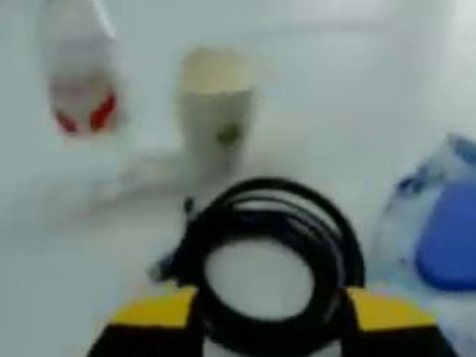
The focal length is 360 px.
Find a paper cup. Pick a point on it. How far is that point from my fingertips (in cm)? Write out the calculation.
Where the fingertips would meet: at (260, 283), depth ≈ 12.4 cm
Paper cup: at (214, 79), depth ≈ 25.1 cm
Forward = object depth − fingertip depth = 25.1 − 12.4 = 12.7 cm
Right of the fingertips ≈ -3.5 cm
Down from the fingertips ≈ -9.5 cm
Total distance = √(forward² + right² + down²) = √(12.7² + (-3.5)² + (-9.5)²) = 16.2 cm
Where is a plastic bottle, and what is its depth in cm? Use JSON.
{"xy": [77, 40], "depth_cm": 17.9}
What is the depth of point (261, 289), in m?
0.20
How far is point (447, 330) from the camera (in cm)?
17.3
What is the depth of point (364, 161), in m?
0.30
